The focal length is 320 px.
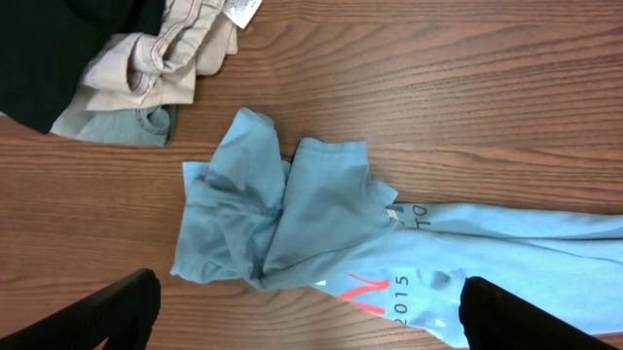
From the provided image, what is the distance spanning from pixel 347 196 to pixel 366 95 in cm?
10.6

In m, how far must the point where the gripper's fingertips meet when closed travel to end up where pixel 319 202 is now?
0.21

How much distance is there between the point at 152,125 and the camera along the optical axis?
11.57 inches

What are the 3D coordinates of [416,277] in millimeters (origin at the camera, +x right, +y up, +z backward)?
(110, -109, -336)

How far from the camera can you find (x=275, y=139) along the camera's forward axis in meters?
0.31

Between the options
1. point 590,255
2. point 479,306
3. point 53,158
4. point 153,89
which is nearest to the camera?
point 479,306

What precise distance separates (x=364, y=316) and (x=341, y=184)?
15.8cm

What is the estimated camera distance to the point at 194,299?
363 millimetres

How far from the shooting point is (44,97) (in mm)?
251

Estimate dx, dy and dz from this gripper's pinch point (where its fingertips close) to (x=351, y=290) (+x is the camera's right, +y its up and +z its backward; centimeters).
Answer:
(4.3, -9.1, -24.7)

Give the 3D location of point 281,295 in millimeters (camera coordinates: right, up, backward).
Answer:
(-35, -135, -356)

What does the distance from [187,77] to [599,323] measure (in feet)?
1.61

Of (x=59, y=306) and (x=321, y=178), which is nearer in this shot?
(x=321, y=178)

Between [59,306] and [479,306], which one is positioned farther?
[59,306]

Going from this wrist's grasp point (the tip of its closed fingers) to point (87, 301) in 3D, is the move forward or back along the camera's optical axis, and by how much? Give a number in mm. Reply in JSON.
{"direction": "back", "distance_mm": 25}

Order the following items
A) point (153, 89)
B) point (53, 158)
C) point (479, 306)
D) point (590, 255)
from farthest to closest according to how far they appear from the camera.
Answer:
point (53, 158)
point (590, 255)
point (153, 89)
point (479, 306)

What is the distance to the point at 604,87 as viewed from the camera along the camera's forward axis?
308mm

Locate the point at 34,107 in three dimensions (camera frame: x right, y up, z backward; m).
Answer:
(-0.226, 0.056, -0.255)

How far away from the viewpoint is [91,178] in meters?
0.35

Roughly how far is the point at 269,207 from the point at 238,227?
35mm

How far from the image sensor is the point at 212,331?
0.37 meters

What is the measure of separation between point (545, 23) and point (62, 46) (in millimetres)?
423

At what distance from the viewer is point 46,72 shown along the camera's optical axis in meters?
0.24

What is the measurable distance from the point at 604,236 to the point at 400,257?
8.26 inches

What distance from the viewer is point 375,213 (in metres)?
0.30

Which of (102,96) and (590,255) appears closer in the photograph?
(102,96)

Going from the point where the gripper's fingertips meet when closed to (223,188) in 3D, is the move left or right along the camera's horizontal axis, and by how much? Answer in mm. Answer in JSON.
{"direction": "left", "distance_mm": 86}
